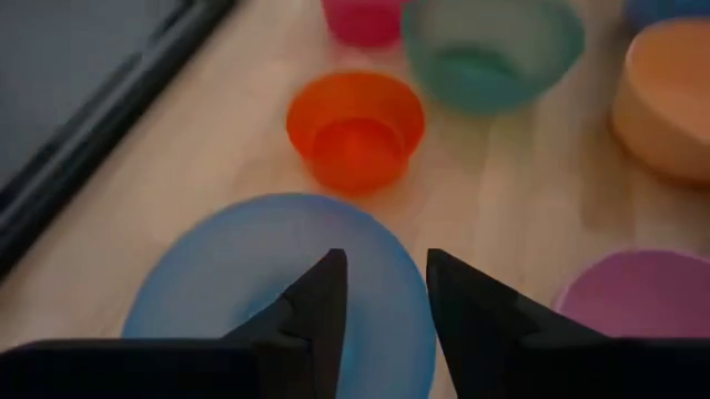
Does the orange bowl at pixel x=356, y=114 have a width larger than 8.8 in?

no

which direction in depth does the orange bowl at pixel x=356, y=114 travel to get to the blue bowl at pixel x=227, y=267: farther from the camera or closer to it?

closer

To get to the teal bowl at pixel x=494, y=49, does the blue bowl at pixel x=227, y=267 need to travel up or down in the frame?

up

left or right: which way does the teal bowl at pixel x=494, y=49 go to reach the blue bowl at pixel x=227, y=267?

left

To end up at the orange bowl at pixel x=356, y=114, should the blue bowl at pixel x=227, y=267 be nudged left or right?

right

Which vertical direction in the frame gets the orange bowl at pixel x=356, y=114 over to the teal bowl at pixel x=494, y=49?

up

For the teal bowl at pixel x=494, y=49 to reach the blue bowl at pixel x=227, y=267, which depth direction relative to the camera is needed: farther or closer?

closer

